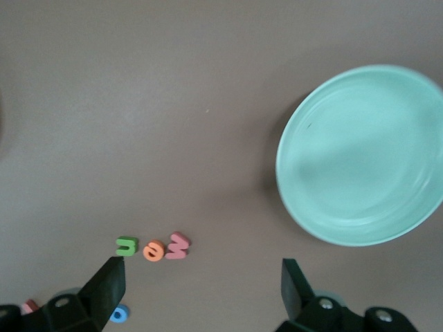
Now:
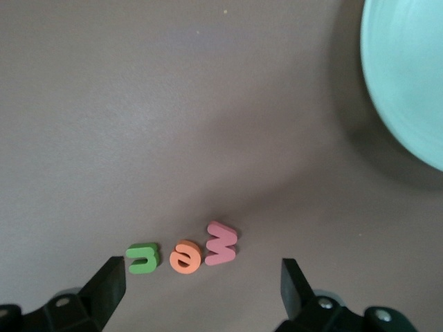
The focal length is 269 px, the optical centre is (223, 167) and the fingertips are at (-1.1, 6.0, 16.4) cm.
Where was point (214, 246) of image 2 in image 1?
[173, 247]
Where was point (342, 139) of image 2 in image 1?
[260, 188]
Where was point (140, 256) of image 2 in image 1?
[125, 245]
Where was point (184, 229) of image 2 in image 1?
[155, 232]
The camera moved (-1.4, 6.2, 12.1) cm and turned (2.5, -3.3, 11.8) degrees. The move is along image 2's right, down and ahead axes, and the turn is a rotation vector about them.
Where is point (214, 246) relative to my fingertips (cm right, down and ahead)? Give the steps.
Match in image 1: (173, 247)
Lens distortion: small, but the point shifts too little to triangulate reliably
Estimated depth: about 21.7 cm
Right of the camera = (x - centre x) * depth / focal length = (214 - 223) * 21.7 / 269 = -0.7 cm
Down from the camera = (y - centre y) * depth / focal length = (246 - 167) * 21.7 / 269 = 6.4 cm
Offset = (right, down, depth) - fingertips = (-0.7, 6.4, 21.7) - (-1.1, 6.0, 16.4) = (0.4, 0.4, 5.3) cm
Is that point where the fingertips would close? no
